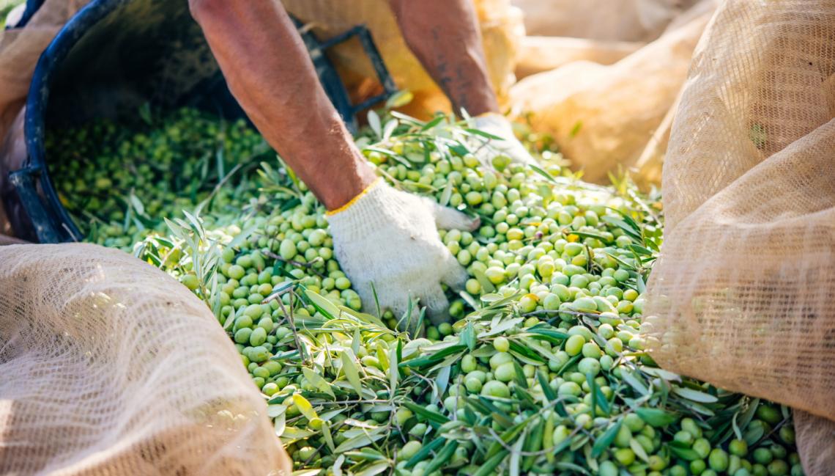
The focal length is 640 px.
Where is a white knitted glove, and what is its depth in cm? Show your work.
Pixel: (398, 251)
Opposite edges: (350, 202), (448, 320)
Span in pixels = √((448 − 350)² + (320 − 202)²) = 153 px
Real span ≈ 15.5 cm
Depth = focal length × real span ÷ span in pixels = 640 × 15.5 ÷ 153 = 64.8 cm
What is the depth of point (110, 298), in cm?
49.8
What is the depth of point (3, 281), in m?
0.541
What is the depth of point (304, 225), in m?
0.682
